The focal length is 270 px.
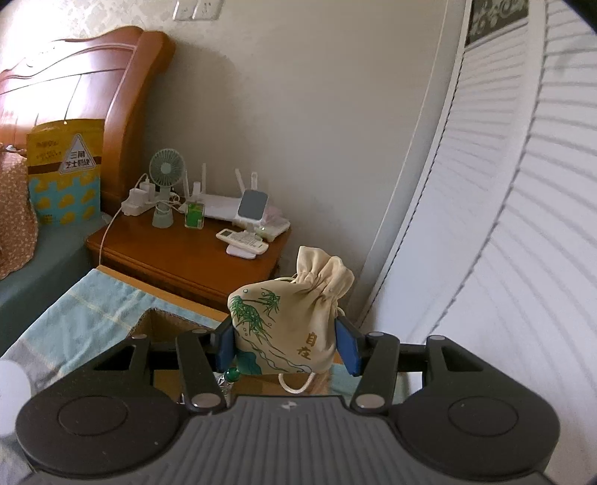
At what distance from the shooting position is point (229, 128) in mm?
792

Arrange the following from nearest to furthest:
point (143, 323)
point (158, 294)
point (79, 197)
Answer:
1. point (143, 323)
2. point (158, 294)
3. point (79, 197)

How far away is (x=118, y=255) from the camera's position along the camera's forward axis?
1.873 ft

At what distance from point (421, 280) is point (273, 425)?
583 mm

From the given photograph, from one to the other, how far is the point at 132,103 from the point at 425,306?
35.94 inches

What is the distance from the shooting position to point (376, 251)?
87.8 centimetres

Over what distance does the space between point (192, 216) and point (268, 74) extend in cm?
47.5

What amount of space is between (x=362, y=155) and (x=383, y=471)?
825 millimetres

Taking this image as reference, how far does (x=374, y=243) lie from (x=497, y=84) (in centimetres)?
62.0

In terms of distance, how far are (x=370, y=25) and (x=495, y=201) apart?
662 millimetres

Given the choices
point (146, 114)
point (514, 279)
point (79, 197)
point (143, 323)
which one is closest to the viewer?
point (514, 279)

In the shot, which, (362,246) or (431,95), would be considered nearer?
(431,95)

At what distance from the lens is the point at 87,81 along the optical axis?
64.0 centimetres

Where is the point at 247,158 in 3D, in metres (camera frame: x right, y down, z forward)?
(-0.134, -0.307, 0.828)

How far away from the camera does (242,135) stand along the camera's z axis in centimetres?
79.7

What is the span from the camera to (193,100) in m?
0.76

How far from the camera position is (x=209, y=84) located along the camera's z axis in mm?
731

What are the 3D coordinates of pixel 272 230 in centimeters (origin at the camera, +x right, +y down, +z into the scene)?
(-4.7, -7.4, 77.5)

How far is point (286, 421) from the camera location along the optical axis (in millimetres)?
50

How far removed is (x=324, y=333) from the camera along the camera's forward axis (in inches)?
5.06

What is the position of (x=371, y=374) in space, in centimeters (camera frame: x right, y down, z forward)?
(2.2, 3.2, 6.8)

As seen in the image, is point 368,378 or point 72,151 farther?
point 72,151

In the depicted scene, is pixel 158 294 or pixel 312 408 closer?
pixel 312 408
